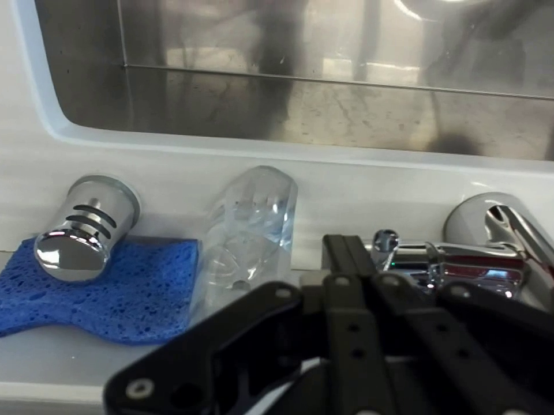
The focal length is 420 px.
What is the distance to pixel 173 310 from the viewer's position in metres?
0.237

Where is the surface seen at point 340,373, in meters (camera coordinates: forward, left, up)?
(0.082, -0.012, -0.032)

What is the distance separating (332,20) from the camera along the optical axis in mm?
381

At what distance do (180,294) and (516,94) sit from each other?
1.225 feet

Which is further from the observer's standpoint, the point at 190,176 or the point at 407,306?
the point at 190,176

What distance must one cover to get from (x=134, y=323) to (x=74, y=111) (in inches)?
5.48

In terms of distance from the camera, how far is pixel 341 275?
0.130 meters

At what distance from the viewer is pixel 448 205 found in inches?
10.95

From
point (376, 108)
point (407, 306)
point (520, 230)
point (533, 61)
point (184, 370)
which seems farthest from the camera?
point (533, 61)

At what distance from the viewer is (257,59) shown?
0.398 metres

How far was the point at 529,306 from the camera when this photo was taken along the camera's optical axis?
11.4 centimetres

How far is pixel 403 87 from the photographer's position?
1.352 feet

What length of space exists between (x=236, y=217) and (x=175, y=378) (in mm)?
154

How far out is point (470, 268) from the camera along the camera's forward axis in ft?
0.709

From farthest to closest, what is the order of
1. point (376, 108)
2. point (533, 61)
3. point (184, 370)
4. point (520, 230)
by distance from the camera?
point (533, 61) > point (376, 108) > point (520, 230) > point (184, 370)

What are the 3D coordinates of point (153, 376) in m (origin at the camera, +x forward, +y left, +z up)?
(0.088, 0.026, -0.035)

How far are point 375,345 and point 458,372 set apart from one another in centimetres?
1.7

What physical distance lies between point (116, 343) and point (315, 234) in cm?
14.2

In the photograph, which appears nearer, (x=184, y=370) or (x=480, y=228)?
(x=184, y=370)

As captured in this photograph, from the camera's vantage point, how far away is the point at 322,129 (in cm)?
30.5

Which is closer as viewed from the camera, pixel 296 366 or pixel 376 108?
pixel 296 366

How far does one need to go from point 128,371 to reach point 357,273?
7.5 cm

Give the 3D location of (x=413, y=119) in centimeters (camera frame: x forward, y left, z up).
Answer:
(33.4, -10.7, 6.9)
